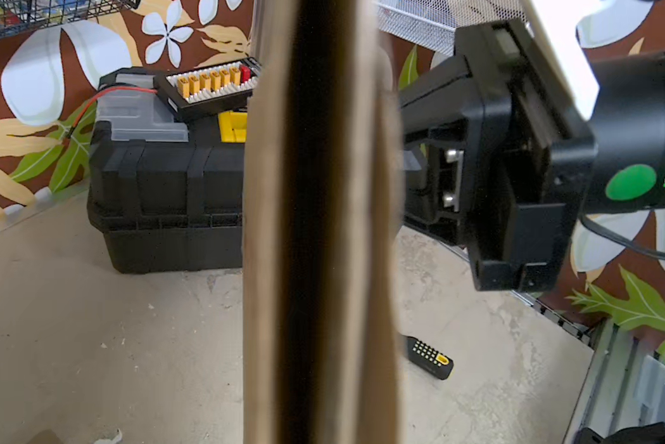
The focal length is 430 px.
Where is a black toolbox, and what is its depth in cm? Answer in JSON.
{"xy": [163, 182], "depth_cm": 46.3}
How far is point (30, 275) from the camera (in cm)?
54.5
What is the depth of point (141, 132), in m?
0.46
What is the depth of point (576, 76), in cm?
13.7
